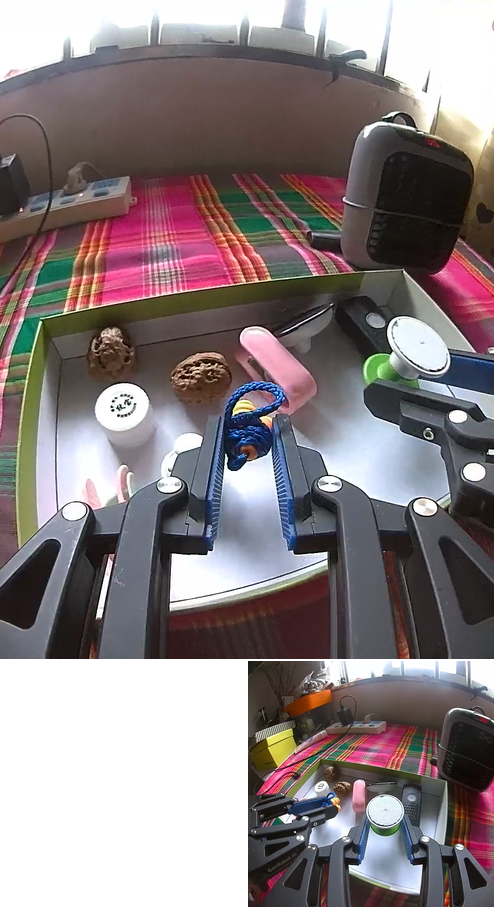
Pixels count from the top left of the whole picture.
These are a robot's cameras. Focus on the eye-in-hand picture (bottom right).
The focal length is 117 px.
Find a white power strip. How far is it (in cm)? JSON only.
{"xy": [356, 727], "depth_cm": 36.4}
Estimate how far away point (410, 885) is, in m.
0.094
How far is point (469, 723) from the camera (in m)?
0.109
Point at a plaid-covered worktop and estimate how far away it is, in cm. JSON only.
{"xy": [377, 750], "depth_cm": 27.5}
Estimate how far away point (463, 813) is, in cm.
14.8
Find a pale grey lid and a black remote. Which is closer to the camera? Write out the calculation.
Pale grey lid: pixel (384, 814), depth ≈ 10.0 cm
Black remote: pixel (411, 804), depth ≈ 14.2 cm
Compare the depths: 10.0 < 14.2
Answer: pale grey lid
